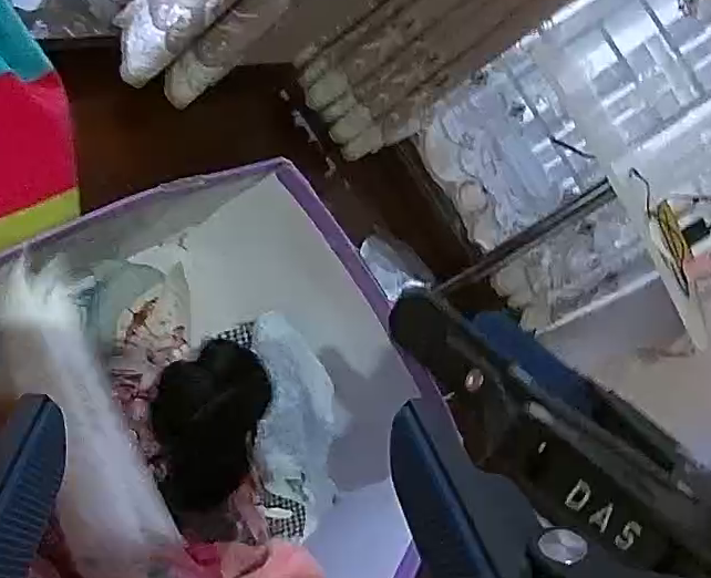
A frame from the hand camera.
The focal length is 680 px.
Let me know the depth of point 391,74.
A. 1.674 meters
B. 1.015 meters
A. 1.674 meters
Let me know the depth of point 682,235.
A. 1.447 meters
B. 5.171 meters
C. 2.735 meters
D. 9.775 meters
A. 1.447 meters
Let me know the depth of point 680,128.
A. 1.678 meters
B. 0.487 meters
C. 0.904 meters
A. 1.678 meters
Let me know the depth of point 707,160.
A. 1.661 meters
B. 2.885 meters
A. 1.661 meters
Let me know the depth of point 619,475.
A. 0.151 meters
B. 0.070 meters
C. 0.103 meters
A. 0.151 meters
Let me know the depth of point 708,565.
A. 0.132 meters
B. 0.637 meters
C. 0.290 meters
A. 0.132 meters
